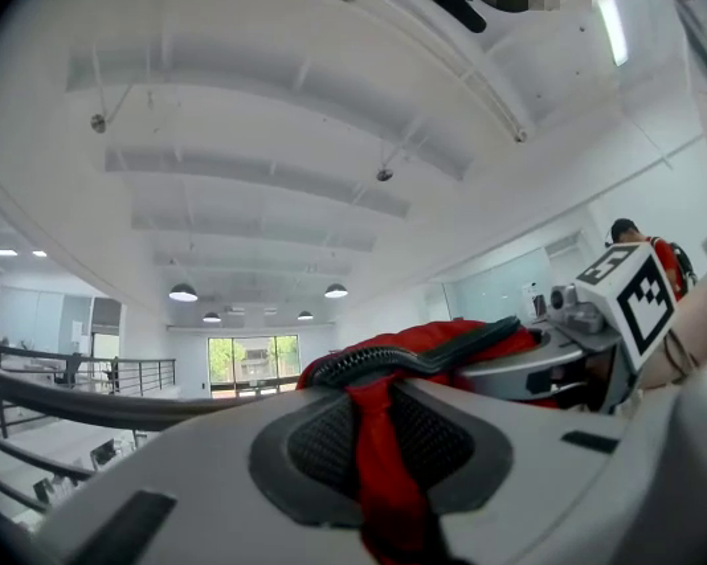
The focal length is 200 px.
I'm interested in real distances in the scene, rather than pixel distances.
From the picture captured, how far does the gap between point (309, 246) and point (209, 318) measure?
12.071 ft

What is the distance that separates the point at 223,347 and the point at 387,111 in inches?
308.27

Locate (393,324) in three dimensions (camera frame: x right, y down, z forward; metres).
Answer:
(1.024, 1.093, 4.978)

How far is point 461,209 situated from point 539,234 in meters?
1.648

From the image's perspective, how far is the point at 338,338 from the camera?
744.9cm

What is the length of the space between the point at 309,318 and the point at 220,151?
5.316m

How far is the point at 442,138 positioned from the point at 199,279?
670.3 centimetres

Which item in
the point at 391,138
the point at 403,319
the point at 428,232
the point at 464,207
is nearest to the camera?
the point at 391,138

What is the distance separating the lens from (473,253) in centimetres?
295.1

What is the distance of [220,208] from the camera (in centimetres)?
338.8

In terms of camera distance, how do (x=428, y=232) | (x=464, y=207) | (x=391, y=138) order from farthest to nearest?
1. (x=428, y=232)
2. (x=464, y=207)
3. (x=391, y=138)

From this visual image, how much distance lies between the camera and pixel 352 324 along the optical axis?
6621 mm

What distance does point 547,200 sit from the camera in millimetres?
1860

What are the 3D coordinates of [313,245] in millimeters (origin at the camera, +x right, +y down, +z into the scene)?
(-963, -877, 4673)

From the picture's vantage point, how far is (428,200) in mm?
3686

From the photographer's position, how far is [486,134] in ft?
7.210

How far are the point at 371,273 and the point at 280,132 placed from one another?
12.800ft

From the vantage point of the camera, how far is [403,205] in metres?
4.047

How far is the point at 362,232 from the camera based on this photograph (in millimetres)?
4843

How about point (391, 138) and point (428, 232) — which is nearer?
point (391, 138)

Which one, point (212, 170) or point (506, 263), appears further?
point (506, 263)

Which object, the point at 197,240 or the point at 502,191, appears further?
the point at 197,240

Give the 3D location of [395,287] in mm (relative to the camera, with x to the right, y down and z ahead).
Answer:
(978, 127, 4614)
